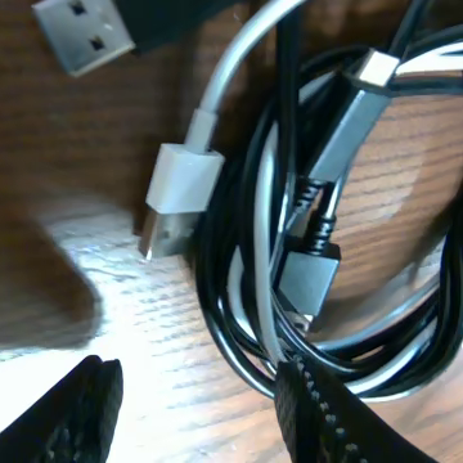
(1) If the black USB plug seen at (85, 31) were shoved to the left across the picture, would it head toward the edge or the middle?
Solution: The edge
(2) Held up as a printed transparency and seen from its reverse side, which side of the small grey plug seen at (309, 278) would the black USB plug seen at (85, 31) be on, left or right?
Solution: Right
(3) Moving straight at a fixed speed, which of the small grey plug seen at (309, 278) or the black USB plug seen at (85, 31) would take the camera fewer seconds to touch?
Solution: The black USB plug
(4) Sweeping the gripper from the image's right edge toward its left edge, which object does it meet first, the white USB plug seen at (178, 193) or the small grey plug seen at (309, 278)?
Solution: The small grey plug
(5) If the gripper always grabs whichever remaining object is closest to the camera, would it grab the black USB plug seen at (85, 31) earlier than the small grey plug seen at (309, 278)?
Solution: Yes
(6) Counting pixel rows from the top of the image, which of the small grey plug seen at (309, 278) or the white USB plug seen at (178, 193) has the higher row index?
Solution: The small grey plug
